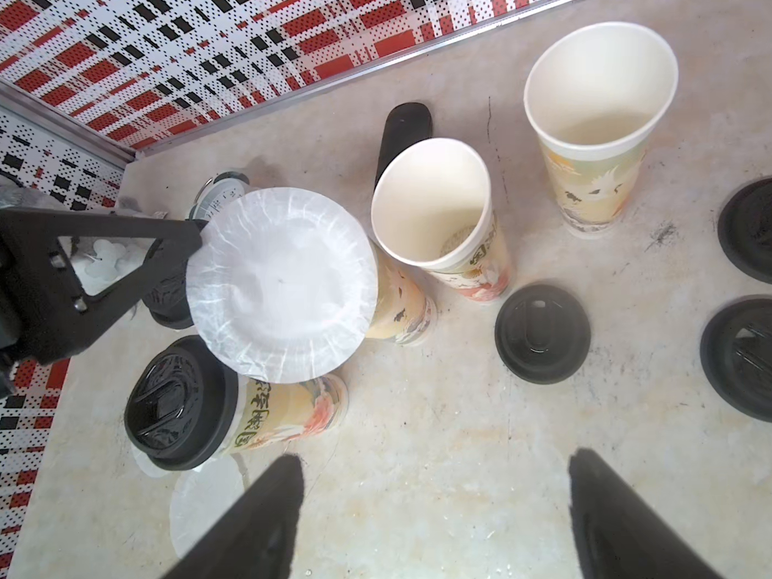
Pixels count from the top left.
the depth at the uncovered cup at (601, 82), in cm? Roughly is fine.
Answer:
26 cm
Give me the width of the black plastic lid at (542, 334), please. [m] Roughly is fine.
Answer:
0.09 m
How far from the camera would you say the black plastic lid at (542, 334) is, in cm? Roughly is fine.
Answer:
35 cm
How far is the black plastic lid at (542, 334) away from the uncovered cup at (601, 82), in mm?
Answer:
199 mm
